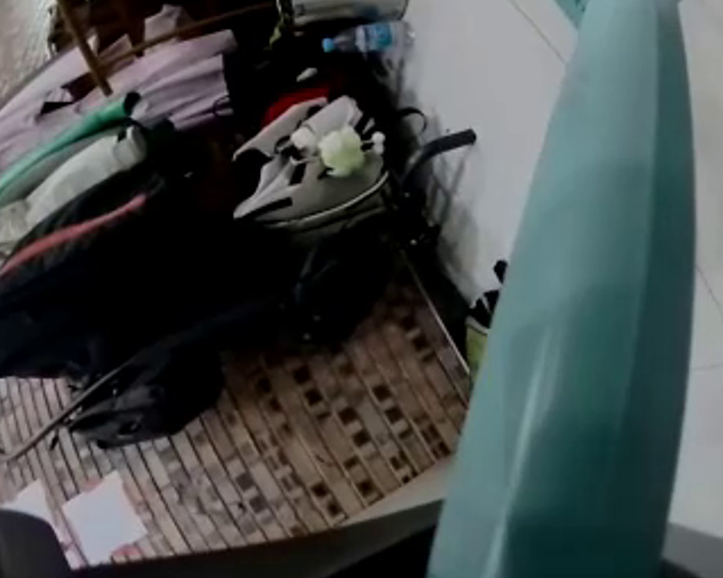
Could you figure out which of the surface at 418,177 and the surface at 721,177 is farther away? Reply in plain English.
The surface at 418,177, it's more distant.
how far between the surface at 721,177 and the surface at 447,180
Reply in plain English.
Roughly 0.68 m in a straight line.
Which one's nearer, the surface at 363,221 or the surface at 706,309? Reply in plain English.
The surface at 706,309 is nearer.
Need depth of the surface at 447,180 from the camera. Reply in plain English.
Looks like 0.86 m.
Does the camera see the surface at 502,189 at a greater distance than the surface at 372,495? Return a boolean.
false
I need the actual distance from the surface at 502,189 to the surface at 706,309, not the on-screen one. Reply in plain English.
Just about 0.46 m.
